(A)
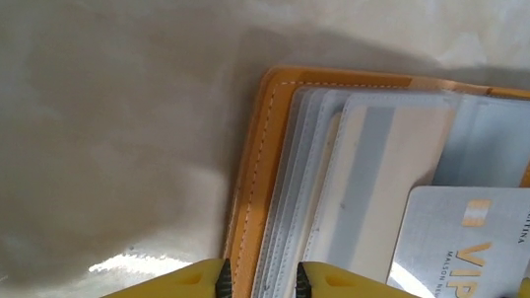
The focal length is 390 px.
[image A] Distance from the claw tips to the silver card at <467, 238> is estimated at 8.8cm.
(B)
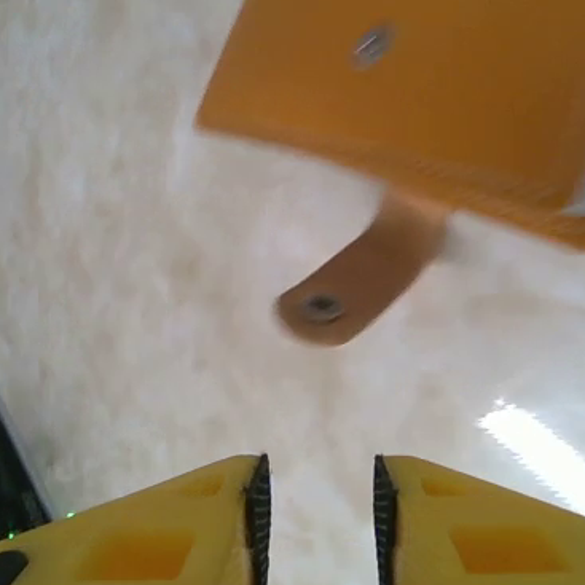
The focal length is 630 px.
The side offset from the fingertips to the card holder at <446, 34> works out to 2.4cm right.
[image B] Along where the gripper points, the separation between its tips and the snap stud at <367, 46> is 7.0cm.
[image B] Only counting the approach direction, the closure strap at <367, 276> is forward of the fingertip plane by 6.9cm.
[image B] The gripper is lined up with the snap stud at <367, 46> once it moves 1.0cm right and 5.3cm up.
